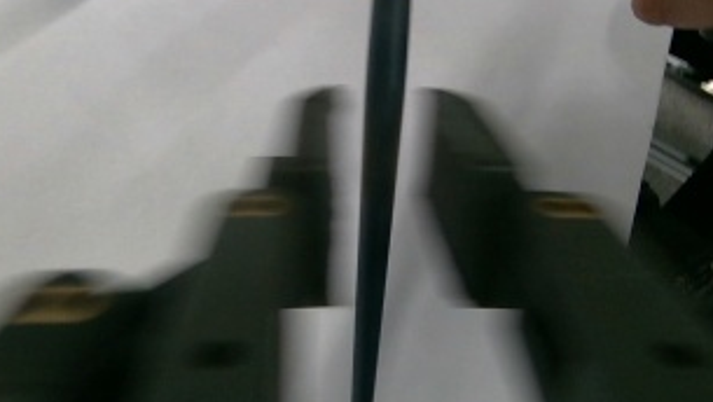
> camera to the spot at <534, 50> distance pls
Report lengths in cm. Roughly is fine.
It's about 29 cm away.
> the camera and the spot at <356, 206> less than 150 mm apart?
Nope
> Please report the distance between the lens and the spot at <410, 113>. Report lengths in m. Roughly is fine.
It's roughly 0.24 m from the lens.
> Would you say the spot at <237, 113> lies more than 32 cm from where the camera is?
Nope
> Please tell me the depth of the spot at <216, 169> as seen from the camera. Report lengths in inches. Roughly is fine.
8 in, roughly.
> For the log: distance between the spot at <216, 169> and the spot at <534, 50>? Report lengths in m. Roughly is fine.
It comes to 0.20 m.
